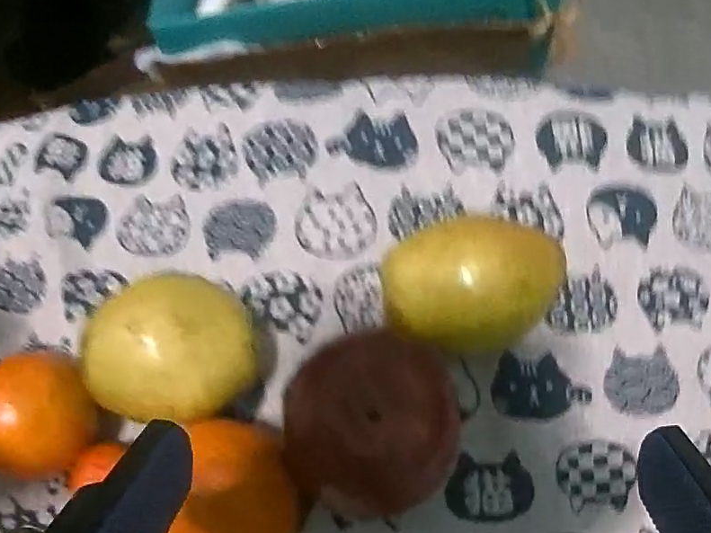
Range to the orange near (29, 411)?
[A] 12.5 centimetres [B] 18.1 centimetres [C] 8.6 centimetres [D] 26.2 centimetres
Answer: B
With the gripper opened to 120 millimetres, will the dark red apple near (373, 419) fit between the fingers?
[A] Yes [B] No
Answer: A
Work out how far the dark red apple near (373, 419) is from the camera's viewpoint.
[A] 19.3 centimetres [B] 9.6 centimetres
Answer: A
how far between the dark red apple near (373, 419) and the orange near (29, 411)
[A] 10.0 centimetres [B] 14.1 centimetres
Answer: B
